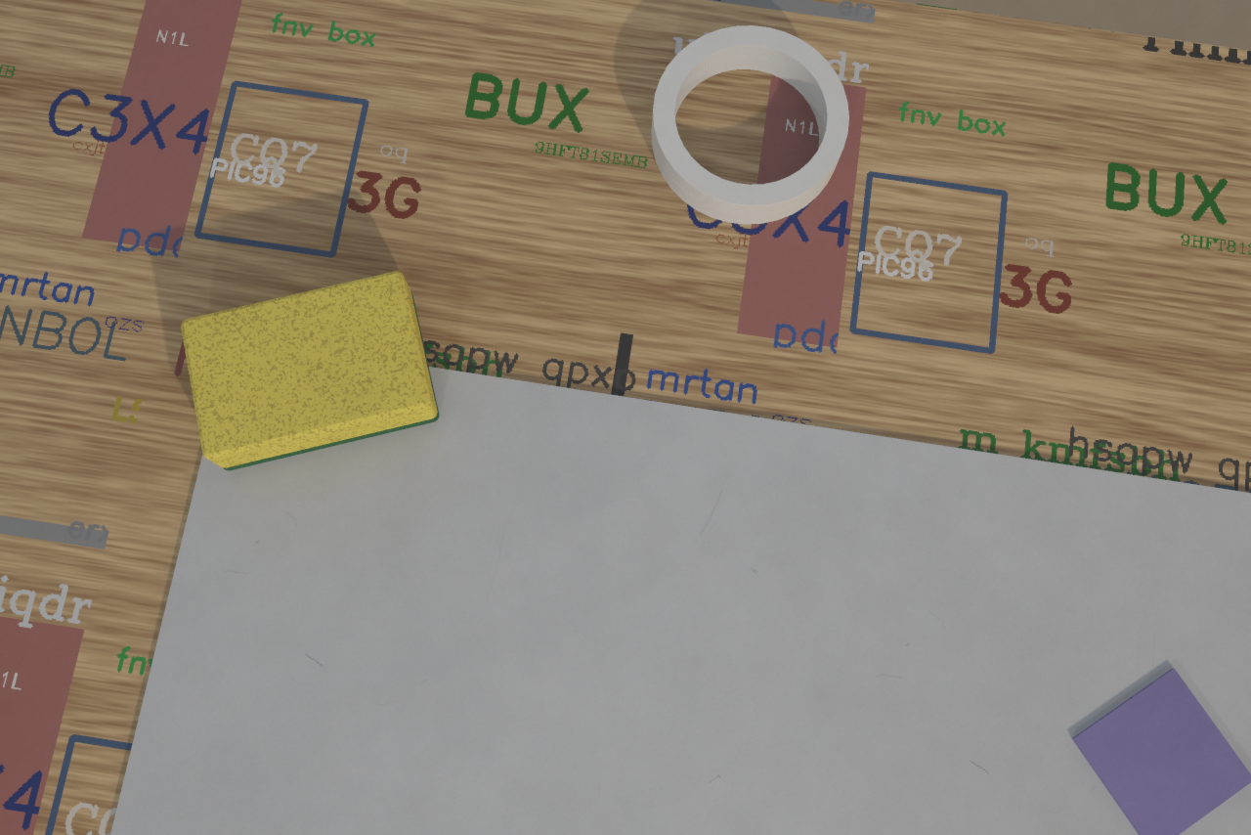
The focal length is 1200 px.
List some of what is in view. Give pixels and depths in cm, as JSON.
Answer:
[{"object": "sponge", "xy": [308, 372], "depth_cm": 55.5}]

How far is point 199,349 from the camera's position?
0.557 metres

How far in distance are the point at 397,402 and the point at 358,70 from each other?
7.59 inches

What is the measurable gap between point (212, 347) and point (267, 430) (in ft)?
0.158

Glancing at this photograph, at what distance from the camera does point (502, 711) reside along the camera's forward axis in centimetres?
55.2

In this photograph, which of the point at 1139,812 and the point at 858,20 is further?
the point at 858,20

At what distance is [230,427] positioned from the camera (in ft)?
1.801

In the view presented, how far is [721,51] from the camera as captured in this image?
0.609 m

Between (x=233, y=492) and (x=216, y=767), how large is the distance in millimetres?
126

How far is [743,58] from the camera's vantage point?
0.620 m

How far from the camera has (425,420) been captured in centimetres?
57.7

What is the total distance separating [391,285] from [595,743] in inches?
9.15

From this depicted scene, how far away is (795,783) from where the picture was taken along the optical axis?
0.546 meters

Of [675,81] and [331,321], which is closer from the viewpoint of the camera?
[331,321]

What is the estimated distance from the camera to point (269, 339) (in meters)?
0.559

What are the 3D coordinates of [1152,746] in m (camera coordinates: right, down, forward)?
(0.240, 0.150, 0.548)

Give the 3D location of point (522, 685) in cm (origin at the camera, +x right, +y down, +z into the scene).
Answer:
(-4.7, 12.3, 55.4)
